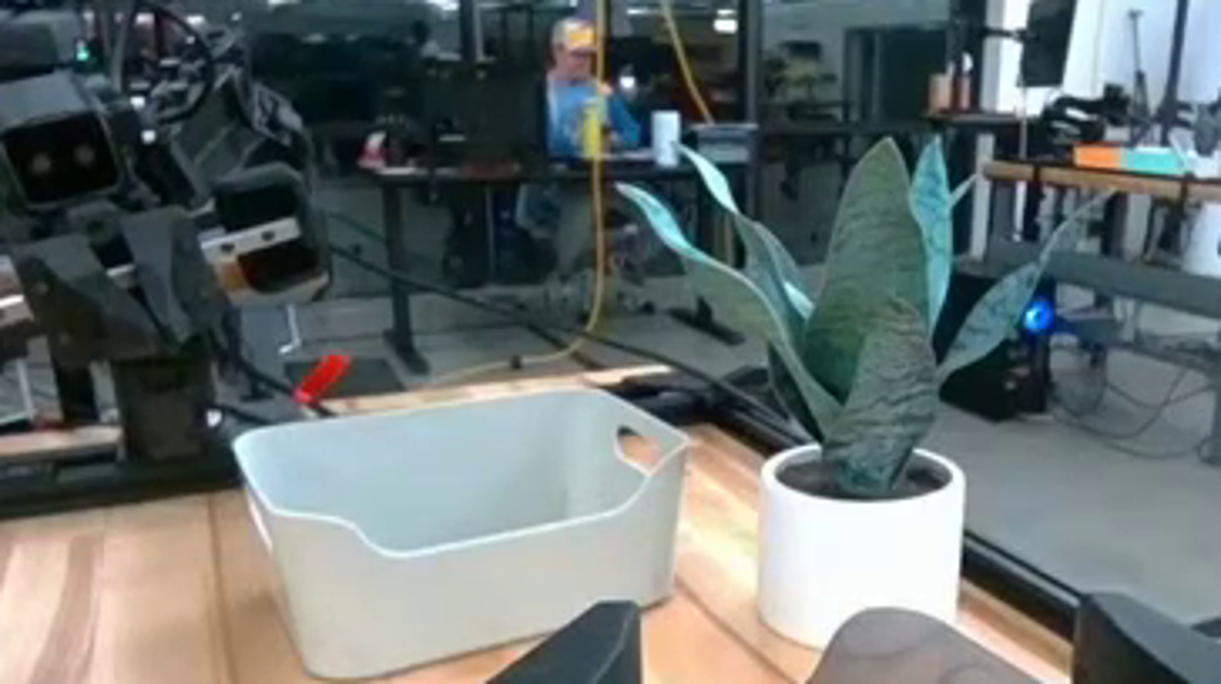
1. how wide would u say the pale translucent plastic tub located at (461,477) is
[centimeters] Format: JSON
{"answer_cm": 17.8}
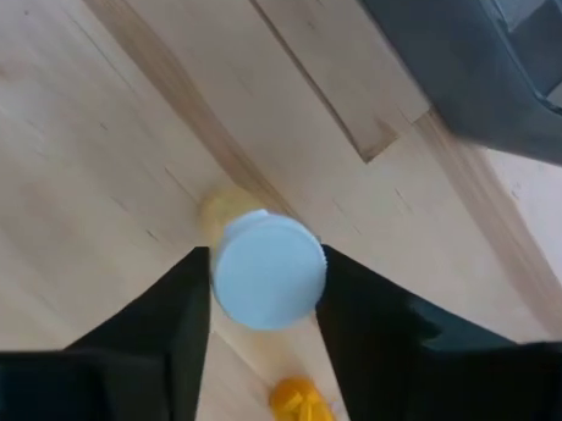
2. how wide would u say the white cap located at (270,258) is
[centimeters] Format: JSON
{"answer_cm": 2.5}
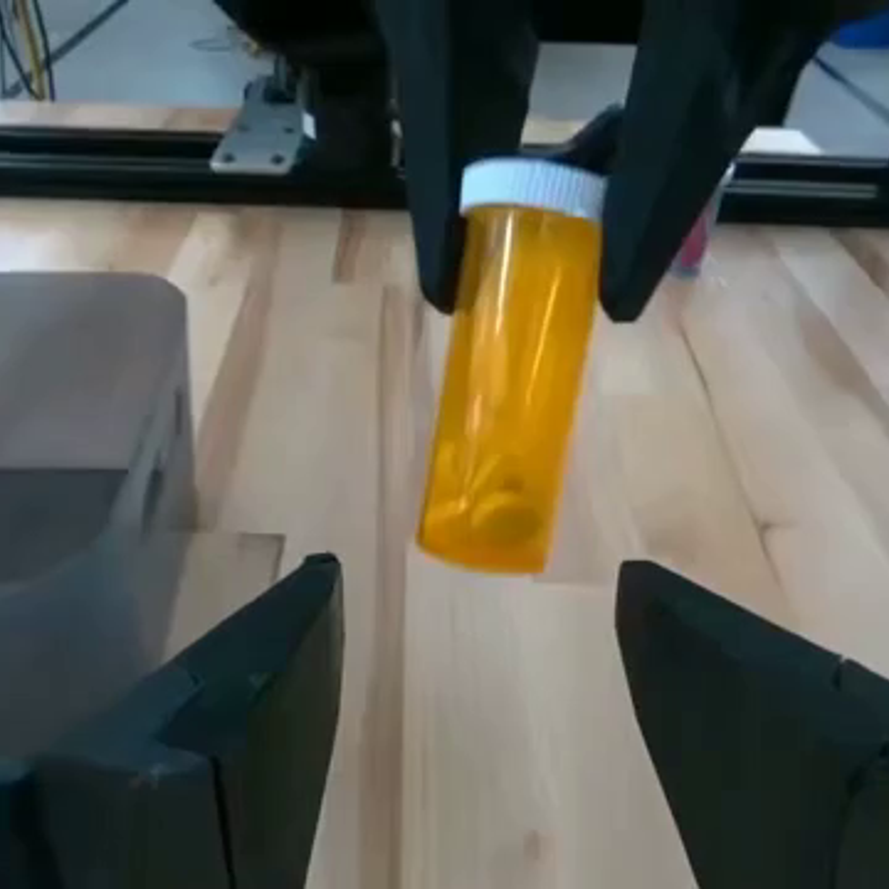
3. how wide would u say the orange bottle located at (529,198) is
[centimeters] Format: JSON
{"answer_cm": 2.1}
